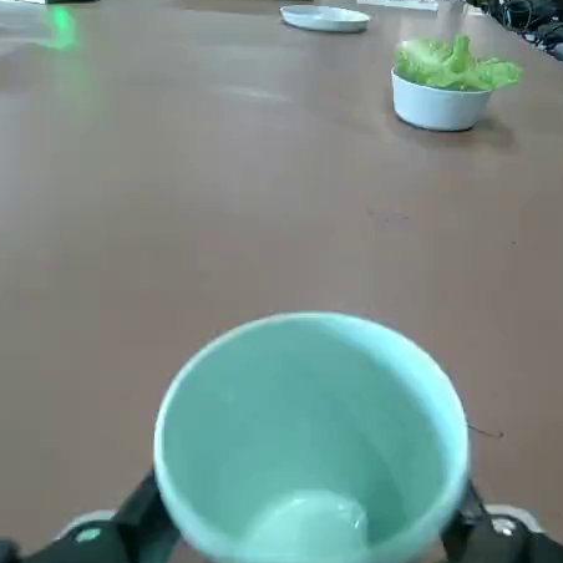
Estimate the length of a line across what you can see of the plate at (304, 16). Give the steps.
Real size ≈ 17.2 cm
Edges: (281, 15), (368, 22)
Apparent size = √((368 − 281)² + (22 − 15)²) = 87 px
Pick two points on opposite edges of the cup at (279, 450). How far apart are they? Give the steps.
Real size ≈ 7.8 cm
Edges: (155, 450), (468, 450)
Apparent size = 468 − 155 = 313 px
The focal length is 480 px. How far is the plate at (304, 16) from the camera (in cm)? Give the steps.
Depth = focal length × real size / apparent size = 480 × 17.2 / 87 = 94.9 cm
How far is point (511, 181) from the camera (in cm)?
45.1
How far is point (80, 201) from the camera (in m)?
0.350
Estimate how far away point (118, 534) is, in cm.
10.7
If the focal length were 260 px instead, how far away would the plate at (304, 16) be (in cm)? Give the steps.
Depth = focal length × real size / apparent size = 260 × 17.2 / 87 = 51.4 cm
